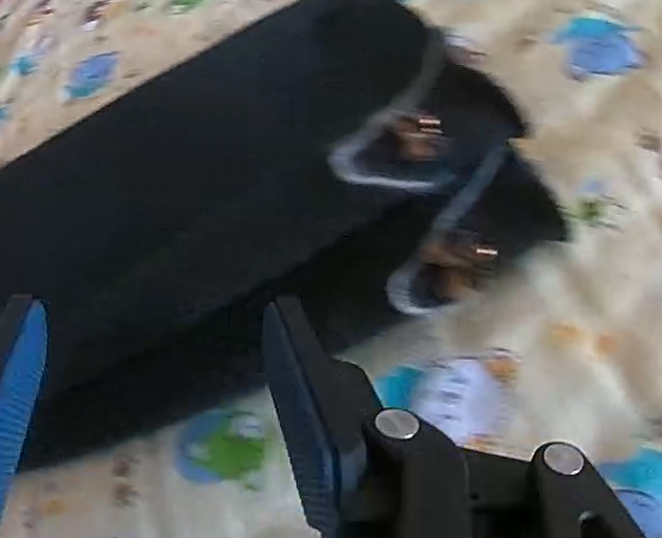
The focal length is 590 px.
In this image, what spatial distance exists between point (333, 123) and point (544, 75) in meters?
0.077

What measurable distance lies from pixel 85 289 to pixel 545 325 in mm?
131

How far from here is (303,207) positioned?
15.5cm

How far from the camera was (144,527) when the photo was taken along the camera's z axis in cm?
14.3

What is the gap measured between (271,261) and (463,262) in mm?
50

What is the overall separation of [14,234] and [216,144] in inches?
3.18

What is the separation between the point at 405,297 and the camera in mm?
145

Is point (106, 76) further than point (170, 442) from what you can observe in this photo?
Yes

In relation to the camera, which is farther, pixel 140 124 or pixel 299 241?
pixel 140 124

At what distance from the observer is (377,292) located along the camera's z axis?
0.483ft

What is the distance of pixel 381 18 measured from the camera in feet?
0.592

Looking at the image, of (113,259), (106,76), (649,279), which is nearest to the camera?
(649,279)

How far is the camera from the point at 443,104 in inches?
5.90

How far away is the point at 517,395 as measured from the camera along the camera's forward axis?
0.441 ft

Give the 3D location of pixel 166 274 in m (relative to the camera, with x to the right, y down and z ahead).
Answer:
(-0.046, 0.002, 0.161)

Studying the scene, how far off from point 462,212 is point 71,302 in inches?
4.57

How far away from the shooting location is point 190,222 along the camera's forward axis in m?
0.165

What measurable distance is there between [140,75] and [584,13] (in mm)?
201

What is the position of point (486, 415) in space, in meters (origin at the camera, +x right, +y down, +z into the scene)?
(0.038, 0.035, 0.134)

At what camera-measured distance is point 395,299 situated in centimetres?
14.6

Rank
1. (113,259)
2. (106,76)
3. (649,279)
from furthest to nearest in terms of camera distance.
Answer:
(106,76) → (113,259) → (649,279)

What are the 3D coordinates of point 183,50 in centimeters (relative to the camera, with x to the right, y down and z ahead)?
(-6.8, -10.4, 25.9)
